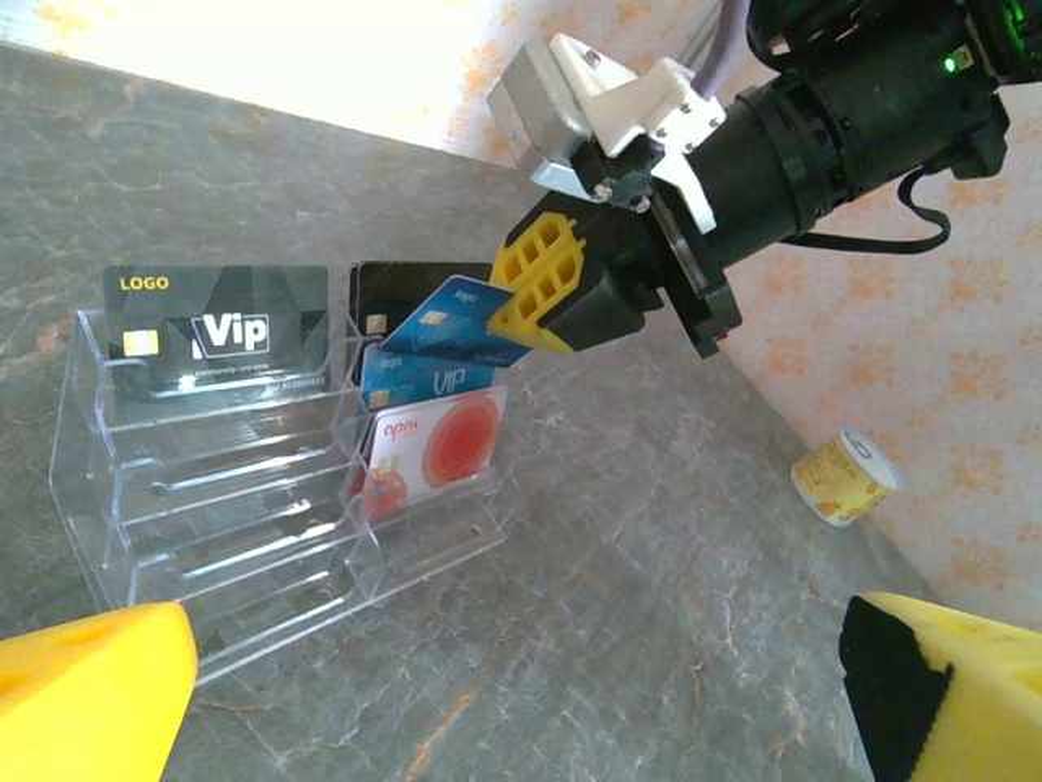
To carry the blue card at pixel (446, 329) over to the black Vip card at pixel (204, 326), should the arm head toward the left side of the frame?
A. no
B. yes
B
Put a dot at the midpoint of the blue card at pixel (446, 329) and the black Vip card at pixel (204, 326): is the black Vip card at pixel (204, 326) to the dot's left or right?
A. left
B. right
A
